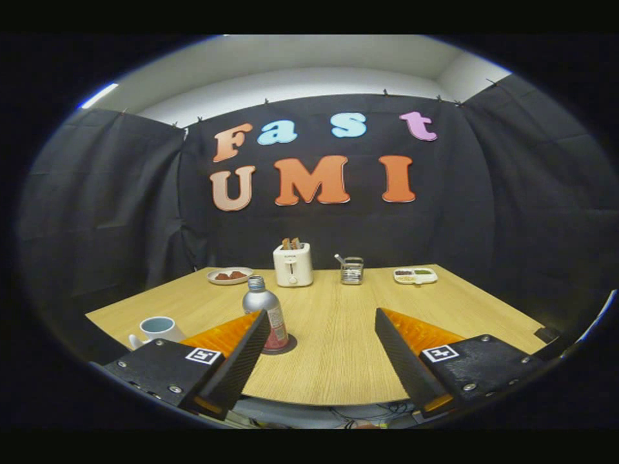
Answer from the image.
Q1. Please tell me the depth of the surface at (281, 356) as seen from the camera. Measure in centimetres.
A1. 36.7

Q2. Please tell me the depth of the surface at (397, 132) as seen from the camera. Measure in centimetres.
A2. 96.8

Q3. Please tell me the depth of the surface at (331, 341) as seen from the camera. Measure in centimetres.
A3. 43.2

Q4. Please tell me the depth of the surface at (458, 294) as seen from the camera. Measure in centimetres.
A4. 59.2

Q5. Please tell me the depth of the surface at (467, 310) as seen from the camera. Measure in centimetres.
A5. 45.6

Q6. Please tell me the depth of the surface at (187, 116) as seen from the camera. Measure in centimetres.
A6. 126.3

